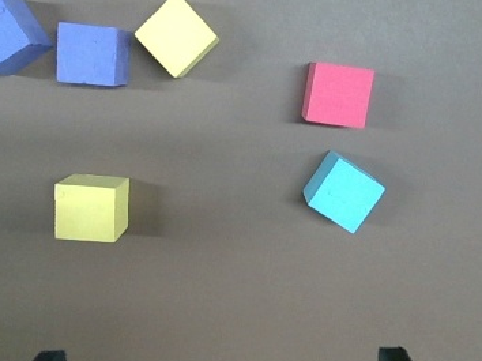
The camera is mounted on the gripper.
1. Trimming the image from the top edge downward, which of the yellow block at (176, 34) or the light blue block at (342, 191) stays visible longer?
[1] the light blue block [2] the yellow block
[1] the light blue block
2. Were the wrist camera rolled upside down about its lens axis, would the light blue block at (342, 191) show up to the left or right of the yellow block at (176, 34)?
[1] left [2] right
[1] left
3. Which side of the image centre has room free of the light blue block at (342, 191), left or right?
[1] left [2] right
[1] left
